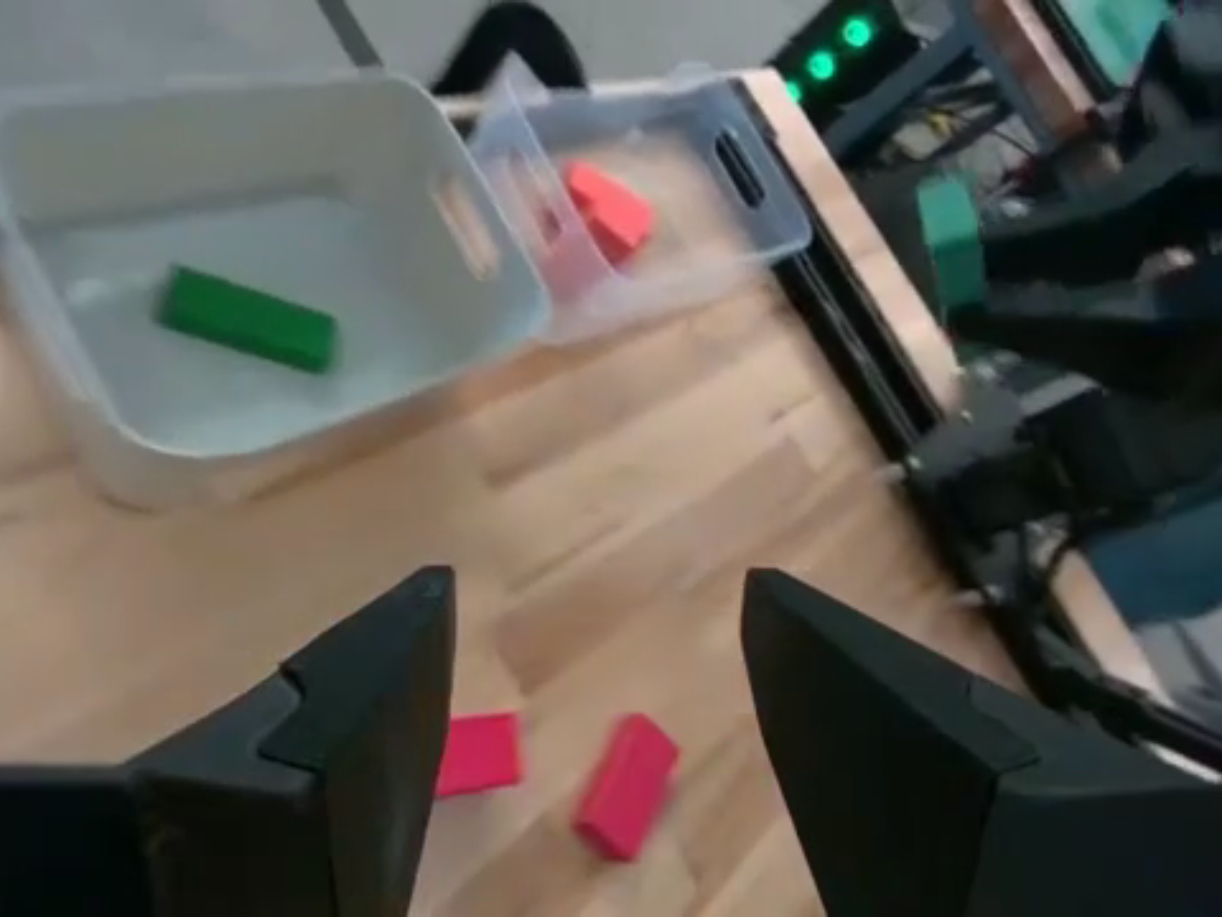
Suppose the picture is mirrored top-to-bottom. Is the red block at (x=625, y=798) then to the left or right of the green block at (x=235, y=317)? right
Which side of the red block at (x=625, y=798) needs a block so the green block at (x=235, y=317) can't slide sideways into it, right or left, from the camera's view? left
